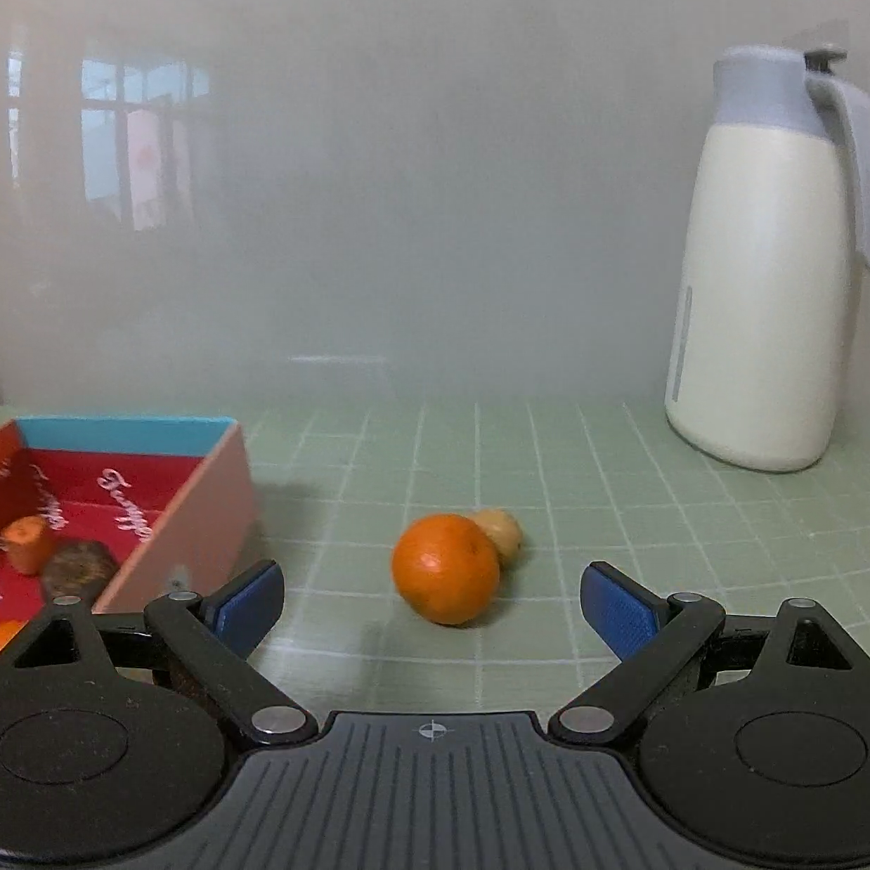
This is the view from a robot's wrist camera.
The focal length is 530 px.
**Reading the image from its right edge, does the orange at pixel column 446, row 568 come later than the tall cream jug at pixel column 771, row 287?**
yes

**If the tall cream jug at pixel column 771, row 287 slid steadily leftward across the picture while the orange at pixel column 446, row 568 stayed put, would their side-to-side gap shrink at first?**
yes

